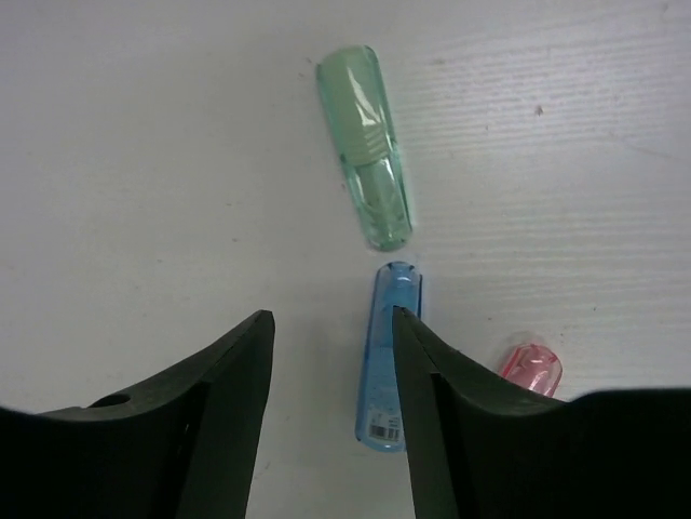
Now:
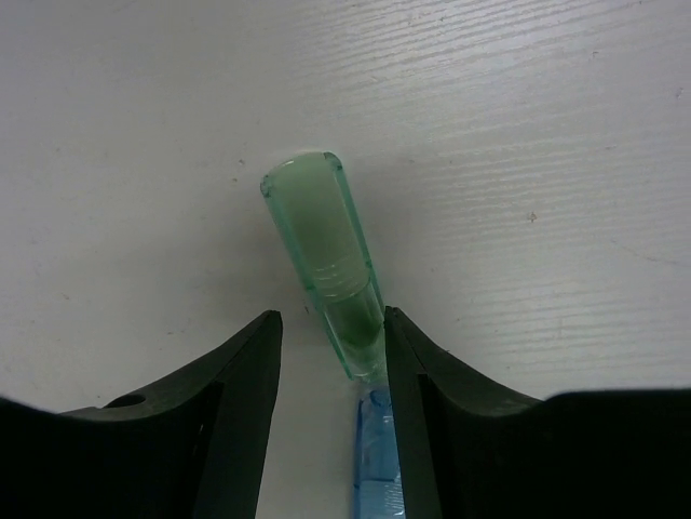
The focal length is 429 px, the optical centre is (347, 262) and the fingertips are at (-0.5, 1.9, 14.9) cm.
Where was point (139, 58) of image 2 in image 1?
out of view
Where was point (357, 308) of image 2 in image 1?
[379, 174]
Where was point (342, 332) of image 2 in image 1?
[366, 197]
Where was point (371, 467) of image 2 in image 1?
[381, 331]
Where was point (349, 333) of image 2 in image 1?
[371, 198]
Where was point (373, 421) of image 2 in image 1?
[388, 283]
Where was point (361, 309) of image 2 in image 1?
[382, 176]
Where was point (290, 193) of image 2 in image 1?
[332, 76]
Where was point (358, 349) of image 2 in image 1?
[381, 212]
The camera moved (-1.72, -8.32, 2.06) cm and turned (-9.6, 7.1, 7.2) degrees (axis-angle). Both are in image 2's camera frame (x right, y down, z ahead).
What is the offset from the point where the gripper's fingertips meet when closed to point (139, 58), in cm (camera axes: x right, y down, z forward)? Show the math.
In image 1: out of view, so can't triangulate
Depth by eye ~ 14.3 cm
Right of the camera = (x - centre x) * depth / focal length = (139 - 347) * 14.3 / 429 = -6.9 cm
Down from the camera = (y - centre y) * depth / focal length = (58 - 262) * 14.3 / 429 = -6.8 cm
Offset = (right, down, depth) - fingertips = (-6.9, -6.8, 14.3) - (-0.5, 1.9, 14.9) = (-6.4, -8.7, -0.6) cm
Between the fingers? no
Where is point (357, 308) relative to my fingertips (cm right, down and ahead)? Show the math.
In image 1: (379, 174)
Lens distortion: small
Without the rotation = (379, 174) rotated by (9.6, -7.1, -7.2) degrees = (309, 96)
Shift in y = 96 - 308 = -212 px
Pixels from centre = 96 - 262 = -166 px
Depth = (focal length * move down - pixels from centre * move ahead) / shift = (429 * (-8.32) - (-166) * 2.06) / (-212) = (-3569.28 - (-341.96)) / (-212) = -3227.32 / (-212) = 15.2 cm
Right of the camera = (x - centre x) * depth / focal length = (357 - 347) * 15.2 / 429 = 0.4 cm
Down from the camera = (y - centre y) * depth / focal length = (308 - 262) * 15.2 / 429 = 1.6 cm
Offset = (right, down, depth) - fingertips = (0.4, 1.6, 15.2) - (-0.5, 1.9, 14.9) = (0.9, -0.3, 0.3) cm
Between the fingers? yes
